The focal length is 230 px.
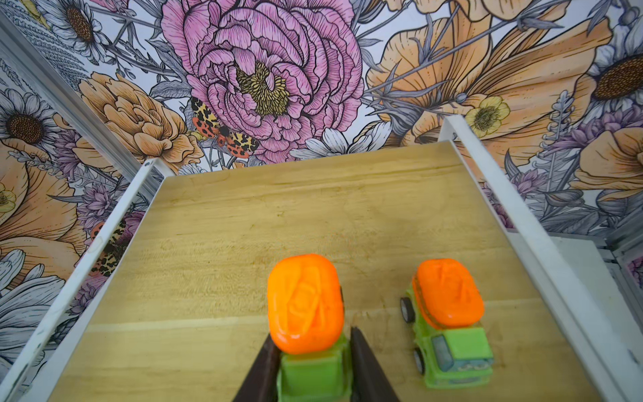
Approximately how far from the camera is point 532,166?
0.407 meters

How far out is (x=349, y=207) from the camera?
18.4cm

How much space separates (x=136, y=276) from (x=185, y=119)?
443 mm

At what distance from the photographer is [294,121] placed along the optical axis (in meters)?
0.449

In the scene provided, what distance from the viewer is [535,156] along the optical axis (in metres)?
0.391

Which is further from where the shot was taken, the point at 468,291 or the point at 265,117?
the point at 265,117

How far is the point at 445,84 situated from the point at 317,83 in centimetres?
20.0

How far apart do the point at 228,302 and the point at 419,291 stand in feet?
0.391

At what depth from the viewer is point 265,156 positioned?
541 mm

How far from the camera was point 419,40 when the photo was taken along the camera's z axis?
31.0cm

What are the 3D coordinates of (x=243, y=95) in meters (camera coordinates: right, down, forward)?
(-0.138, -0.210, 0.433)

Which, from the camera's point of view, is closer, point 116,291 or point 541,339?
point 541,339

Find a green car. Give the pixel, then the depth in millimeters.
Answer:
[304,302], 73 millimeters

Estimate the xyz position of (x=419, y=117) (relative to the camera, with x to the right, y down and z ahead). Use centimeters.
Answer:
(17.9, -15.2, 38.7)

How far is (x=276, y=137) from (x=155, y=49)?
0.822 ft

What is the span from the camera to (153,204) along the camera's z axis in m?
0.221

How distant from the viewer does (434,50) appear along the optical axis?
313mm

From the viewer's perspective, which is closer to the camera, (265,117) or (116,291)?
(116,291)
